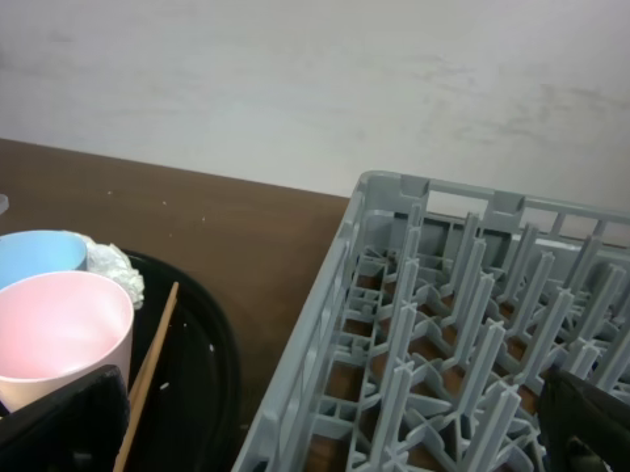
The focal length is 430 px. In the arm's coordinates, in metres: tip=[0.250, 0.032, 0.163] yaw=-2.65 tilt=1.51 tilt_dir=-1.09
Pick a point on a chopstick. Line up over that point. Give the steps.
Chopstick: pixel (147, 367)
Going straight down, the gripper lands: below the image
Error right in the image: about -0.112 m
Error up in the image: about 0.151 m
Image right, in the arm's axes = (cos(yaw), sin(yaw)) = (cos(-2.65), sin(-2.65)) = (-0.882, -0.472)
Image up, in the arm's axes = (-sin(yaw), cos(yaw)) = (0.472, -0.882)
Move = error right * image right + error up * image up = -0.112 * (-0.882, -0.472) + 0.151 * (0.472, -0.882) = (0.170, -0.080) m
Goal = tip + move = (0.250, 0.032) + (0.170, -0.080) = (0.420, -0.048) m
Distance to move = sqrt(0.170^2 + (-0.080)^2) = 0.188 m
Lined up to begin with (within 0.02 m)? 0.188 >= 0.02, so no
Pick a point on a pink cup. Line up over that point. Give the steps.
Pink cup: pixel (49, 334)
Going straight down, the gripper lands: below the image
Error right in the image: about -0.159 m
Error up in the image: about 0.131 m
Image right, in the arm's axes = (cos(yaw), sin(yaw)) = (cos(-2.65), sin(-2.65)) = (-0.882, -0.472)
Image up, in the arm's axes = (-sin(yaw), cos(yaw)) = (0.472, -0.882)
Move = error right * image right + error up * image up = -0.159 * (-0.882, -0.472) + 0.131 * (0.472, -0.882) = (0.202, -0.040) m
Goal = tip + move = (0.250, 0.032) + (0.202, -0.040) = (0.452, -0.008) m
Distance to move = sqrt(0.202^2 + (-0.040)^2) = 0.206 m
Lined up to begin with (within 0.02 m)? 0.206 >= 0.02, so no
